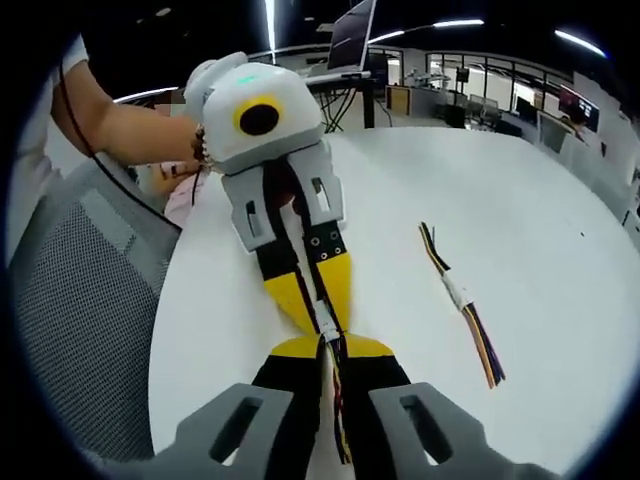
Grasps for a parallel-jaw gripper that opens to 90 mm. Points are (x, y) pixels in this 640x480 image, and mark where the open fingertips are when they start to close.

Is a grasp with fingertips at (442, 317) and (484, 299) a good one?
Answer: Yes

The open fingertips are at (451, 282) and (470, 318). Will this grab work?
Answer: No

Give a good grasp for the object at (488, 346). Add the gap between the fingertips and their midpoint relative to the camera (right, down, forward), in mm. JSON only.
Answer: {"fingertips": [[445, 307], [474, 293]], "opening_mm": 32, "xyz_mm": [100, 43, 133]}

